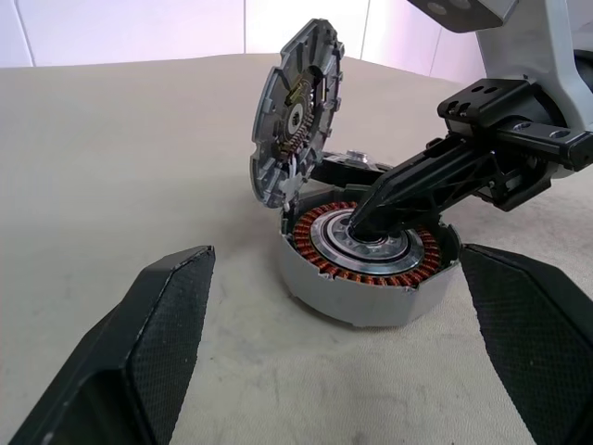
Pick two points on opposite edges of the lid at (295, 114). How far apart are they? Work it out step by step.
Actual span ≈ 7.4 cm
Edges: (266, 206), (326, 21)
Span in the image = sqrt((326 - 266)^2 + (206 - 21)^2) = 194 px
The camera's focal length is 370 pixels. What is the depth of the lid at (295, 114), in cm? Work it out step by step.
Distance = focal length * actual span / span in the image = 370 * 7.4 / 194 = 14.1 cm
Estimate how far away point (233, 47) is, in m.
0.73
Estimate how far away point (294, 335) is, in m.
0.15
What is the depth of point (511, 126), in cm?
15.3
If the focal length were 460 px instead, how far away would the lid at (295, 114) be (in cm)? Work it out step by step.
Distance = focal length * actual span / span in the image = 460 * 7.4 / 194 = 17.5 cm
